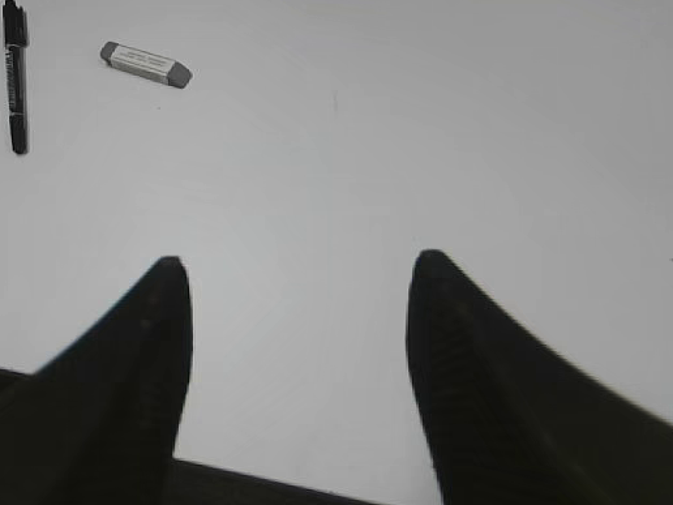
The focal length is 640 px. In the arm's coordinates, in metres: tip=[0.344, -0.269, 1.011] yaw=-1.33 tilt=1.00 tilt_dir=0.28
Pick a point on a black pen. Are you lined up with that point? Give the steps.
Black pen: pixel (12, 15)
Where the gripper would land if it went straight down: (325, 480)
Gap right in the picture ≈ -0.223 m
Gap up in the picture ≈ 0.316 m
Picture right, in the arm's axes = (cos(yaw), sin(yaw)) = (cos(-1.33), sin(-1.33)) = (0.238, -0.971)
Picture up, in the arm's axes = (-sin(yaw), cos(yaw)) = (0.971, 0.238)
Move = gap right × picture right + gap up × picture up = -0.223 × (0.238, -0.971) + 0.316 × (0.971, 0.238) = (0.254, 0.292) m
New position = tip + move = (0.344, -0.269) + (0.254, 0.292) = (0.598, 0.023) m
Length of the move = √(0.254² + 0.292²) = 0.387 m
Lined up (within 0.02 m)? 0.387 ≥ 0.02, so no
